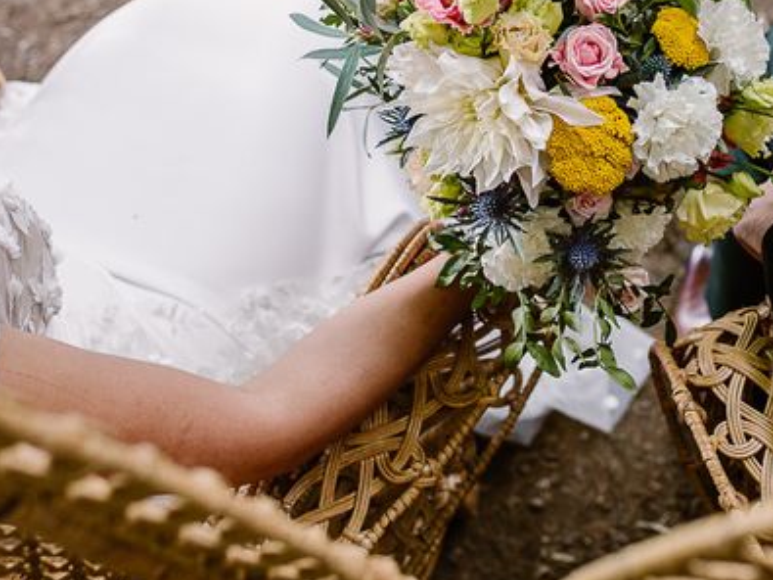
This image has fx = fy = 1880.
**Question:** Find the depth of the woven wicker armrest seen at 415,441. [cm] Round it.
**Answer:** It's 127 centimetres away.

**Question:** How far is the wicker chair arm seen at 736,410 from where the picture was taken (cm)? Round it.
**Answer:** About 128 centimetres from the camera.

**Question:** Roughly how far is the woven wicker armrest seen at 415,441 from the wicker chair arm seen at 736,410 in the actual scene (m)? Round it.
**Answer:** Best guess: 0.22 metres.

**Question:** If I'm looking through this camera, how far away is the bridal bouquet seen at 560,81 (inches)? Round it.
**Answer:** It's roughly 46 inches from the lens.

